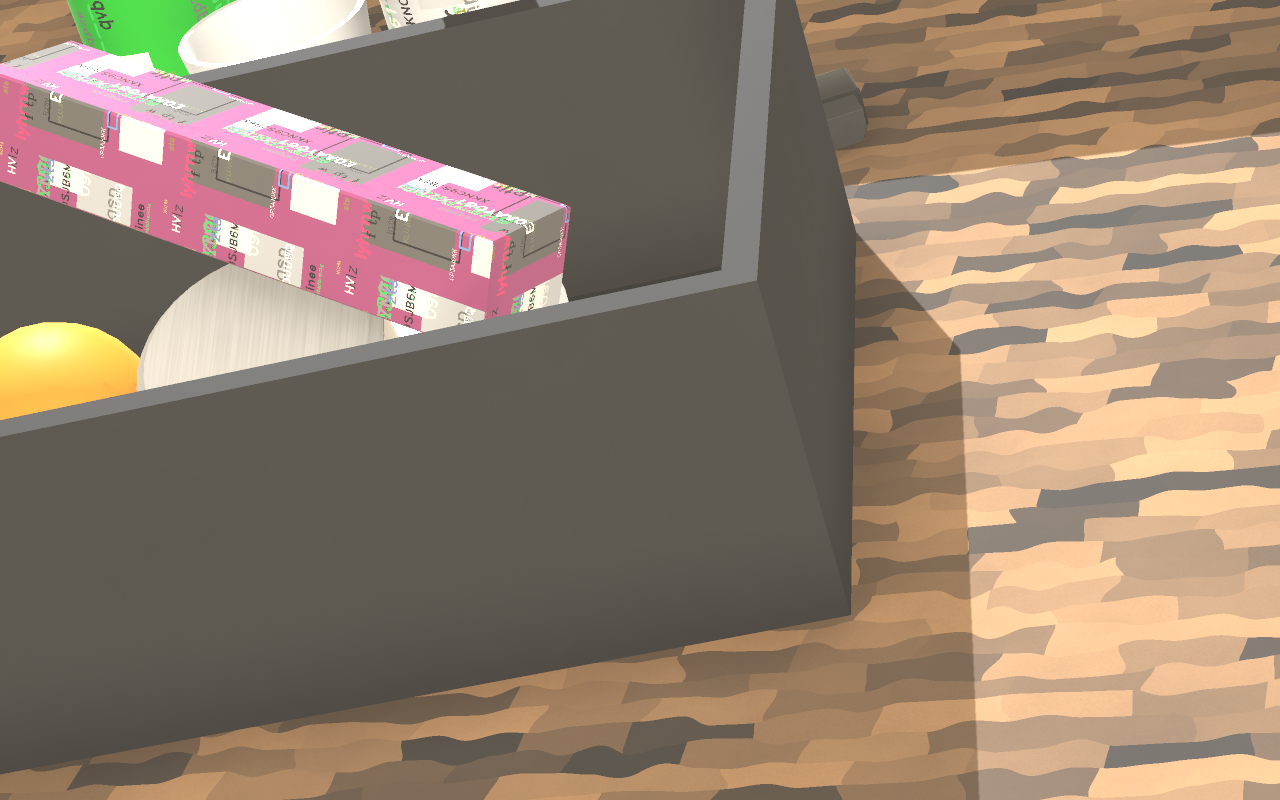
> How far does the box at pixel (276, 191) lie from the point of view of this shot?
Estimated at 106.8 cm.
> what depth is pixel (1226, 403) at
Estimated at 108.5 cm.
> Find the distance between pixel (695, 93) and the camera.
It's roughly 122.4 cm from the lens.
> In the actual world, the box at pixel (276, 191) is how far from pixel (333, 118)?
Roughly 17.5 cm in a straight line.
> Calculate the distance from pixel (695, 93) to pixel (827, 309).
Around 13.2 cm.
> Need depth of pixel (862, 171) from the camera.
It's about 130.4 cm away.
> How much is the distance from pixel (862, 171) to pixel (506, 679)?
~33.0 cm
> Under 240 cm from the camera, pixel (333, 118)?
yes
